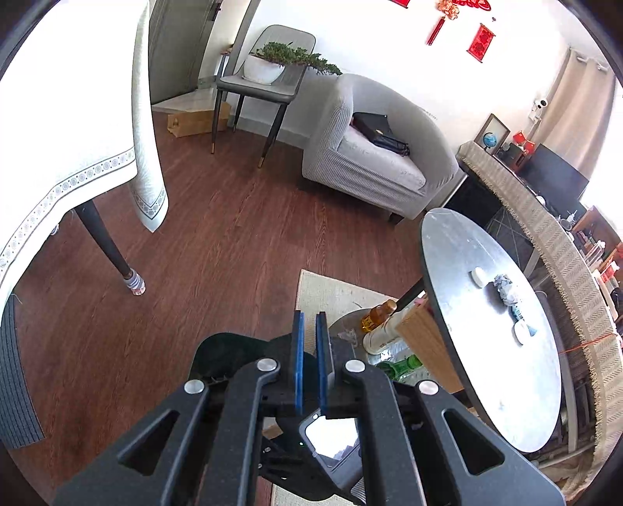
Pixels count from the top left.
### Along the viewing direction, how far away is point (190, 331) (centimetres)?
Roughly 58.9 centimetres.

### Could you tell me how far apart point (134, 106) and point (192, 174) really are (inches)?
Roughly 33.9 inches.

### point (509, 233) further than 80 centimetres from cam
Yes.

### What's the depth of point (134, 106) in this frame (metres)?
Roughly 0.225 metres.

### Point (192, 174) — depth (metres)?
Roughly 1.010 metres.

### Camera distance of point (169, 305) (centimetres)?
Roughly 60.7 centimetres.

